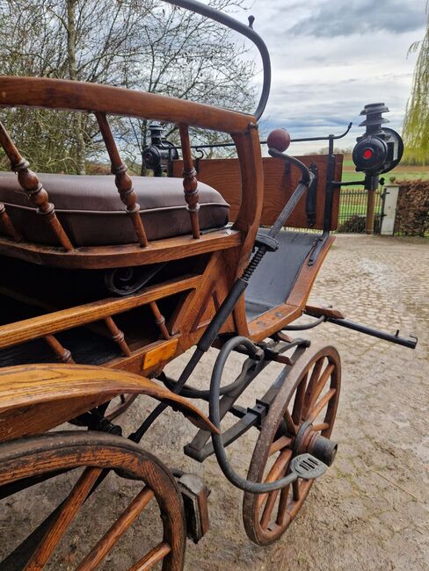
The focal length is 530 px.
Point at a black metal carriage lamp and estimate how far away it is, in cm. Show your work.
Pixel: (376, 145)
Edge pixels: (374, 189), (378, 103)
Apparent size = √((378 - 374)² + (189 - 103)²) = 86 px
True size ≈ 33.9 cm
Distance from the camera = focal length · true size / apparent size = 530 · 33.9 / 86 = 208.9 cm
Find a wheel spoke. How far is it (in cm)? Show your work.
Pixel: (276, 471)
Edge pixels: (259, 508), (288, 448)
Apparent size = √((288 - 259)² + (508 - 448)²) = 67 px
True size ≈ 23.5 cm
Distance from the camera = focal length · true size / apparent size = 530 · 23.5 / 67 = 185.9 cm
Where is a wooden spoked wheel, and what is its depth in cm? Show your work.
Pixel: (290, 441)
Edge pixels: (255, 541), (327, 346)
Apparent size = √((327 - 255)² + (541 - 346)²) = 208 px
True size ≈ 75.8 cm
Distance from the camera = focal length · true size / apparent size = 530 · 75.8 / 208 = 193.1 cm
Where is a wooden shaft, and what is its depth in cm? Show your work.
Pixel: (123, 179)
Edge pixels: (98, 112), (144, 246)
Apparent size = √((144 - 98)² + (246 - 112)²) = 142 px
True size ≈ 32.0 cm
Distance from the camera = focal length · true size / apparent size = 530 · 32.0 / 142 = 119.4 cm
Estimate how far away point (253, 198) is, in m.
1.52
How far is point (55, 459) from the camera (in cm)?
110.0
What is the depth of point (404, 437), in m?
2.50
